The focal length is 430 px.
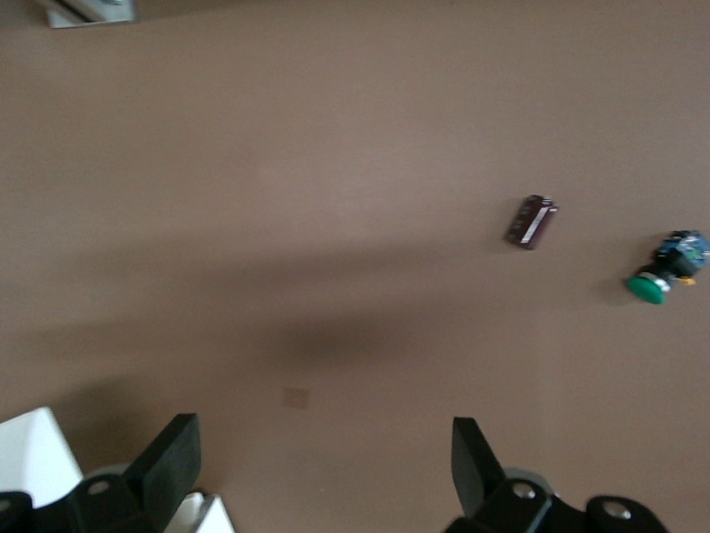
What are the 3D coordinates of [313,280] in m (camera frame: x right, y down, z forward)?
(-0.048, 0.013, 0.465)

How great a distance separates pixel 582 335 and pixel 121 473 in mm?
473

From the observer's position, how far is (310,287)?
1.527 ft

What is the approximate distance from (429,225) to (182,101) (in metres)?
0.29

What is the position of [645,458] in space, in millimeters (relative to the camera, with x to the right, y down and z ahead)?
(329, 217, 487)

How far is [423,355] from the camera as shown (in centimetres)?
47.4

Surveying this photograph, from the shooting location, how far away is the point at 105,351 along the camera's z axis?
47.6 cm

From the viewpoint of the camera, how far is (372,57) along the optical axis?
43.6 cm

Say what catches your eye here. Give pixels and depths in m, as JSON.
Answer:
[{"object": "green-capped button", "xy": [665, 269], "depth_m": 0.438}]

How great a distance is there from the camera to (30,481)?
34.1 cm

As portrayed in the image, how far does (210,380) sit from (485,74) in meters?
0.44

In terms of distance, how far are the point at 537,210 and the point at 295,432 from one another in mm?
355

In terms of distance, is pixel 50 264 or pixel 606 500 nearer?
pixel 606 500

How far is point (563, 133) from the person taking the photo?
0.44 meters

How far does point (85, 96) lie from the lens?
1.455 feet

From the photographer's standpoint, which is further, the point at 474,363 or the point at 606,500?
the point at 474,363

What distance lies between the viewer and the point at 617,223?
1.489ft

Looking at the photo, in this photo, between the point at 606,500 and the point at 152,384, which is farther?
the point at 152,384
